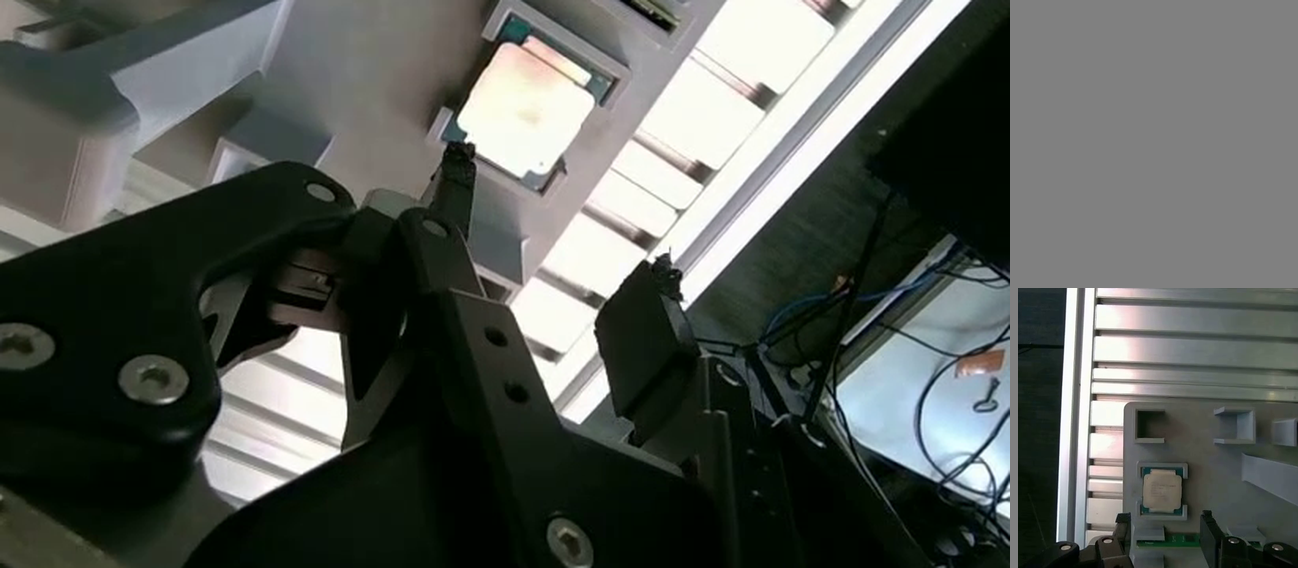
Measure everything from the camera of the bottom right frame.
When you look at this picture and think about how far things are from the camera, which would you say is nearer, the point at [1259, 419] or the point at [1026, 310]? It's the point at [1259, 419].
Tell me how far into the scene the cpu at [1162, 490] sits, measured from the camera. Measure in meters. Roughly is fine. Somewhere near 0.26 metres.
What's the straight distance from the cpu at [1162, 490] over to the grey plastic tray at [1205, 462], in meters? Roughly is fine. They're about 0.06 metres apart.
Measure the point at [1026, 310] to the point at [1283, 450], straight line. Measure in meters. Roughly is fine. 1.35 metres
For this image, is the grey plastic tray at [1205, 462] less than 0.11 metres away from the camera? Reply YES or NO. NO
Estimate the camera's range to the point at [1142, 513]. Measure in meters. Roughly is fine. It's about 0.26 metres away.
